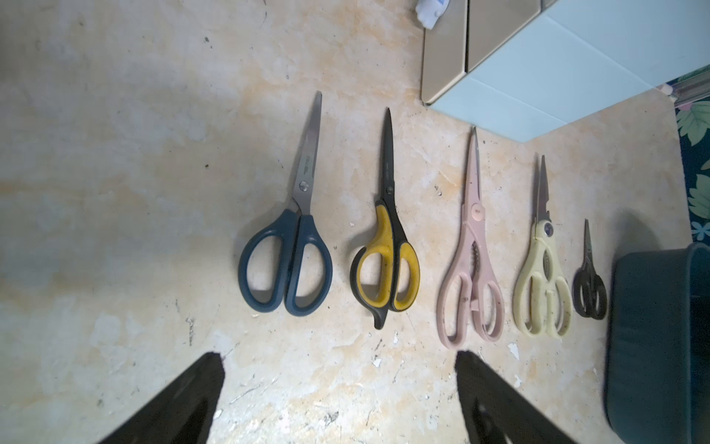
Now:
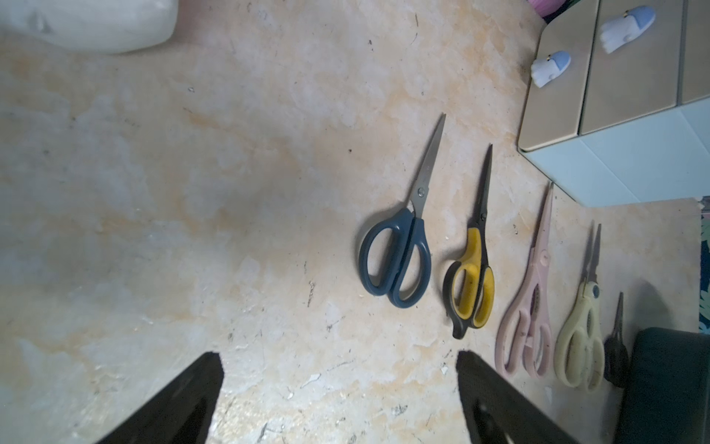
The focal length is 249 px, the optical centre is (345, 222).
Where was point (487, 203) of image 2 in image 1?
[393, 174]
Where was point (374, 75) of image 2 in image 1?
[219, 74]
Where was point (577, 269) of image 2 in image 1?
[526, 211]
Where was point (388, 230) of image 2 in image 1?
[271, 237]
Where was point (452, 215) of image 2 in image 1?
[354, 198]
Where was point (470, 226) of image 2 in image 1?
[377, 204]
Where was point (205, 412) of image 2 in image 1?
on the gripper
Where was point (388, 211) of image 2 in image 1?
[269, 217]
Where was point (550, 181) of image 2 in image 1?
[472, 126]
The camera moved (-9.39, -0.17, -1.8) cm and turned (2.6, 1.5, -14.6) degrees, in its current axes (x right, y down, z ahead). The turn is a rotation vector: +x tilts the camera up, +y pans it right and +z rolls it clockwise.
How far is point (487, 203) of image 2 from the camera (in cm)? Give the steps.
In image 1: (393, 174)
Lens distortion: small
Corrected for the turn = (393, 174) rotated by (-2.6, -1.5, 14.6) degrees = (395, 198)
Disparity in x = 395 − 487 = -92 px
Pixels from centre = 395 − 345 = 50 px
Depth = (focal length × move right − pixels from centre × move ahead) / disparity = (249 × (-9.39) − 50 × (-1.8)) / (-92) = (-2338.11 − (-90)) / (-92) = -2248.11 / (-92) = 24.4 cm
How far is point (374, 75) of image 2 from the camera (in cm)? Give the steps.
In image 1: (219, 74)
Lens distortion: small, but non-square pixels can throw off triangulation
Depth ≈ 20.5 cm
